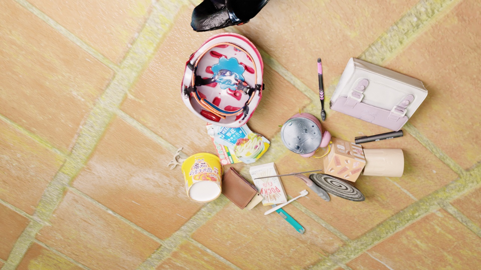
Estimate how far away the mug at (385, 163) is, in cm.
102.4
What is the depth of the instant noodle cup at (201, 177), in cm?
110.9
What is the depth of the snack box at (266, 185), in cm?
115.4
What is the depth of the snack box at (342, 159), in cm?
101.5
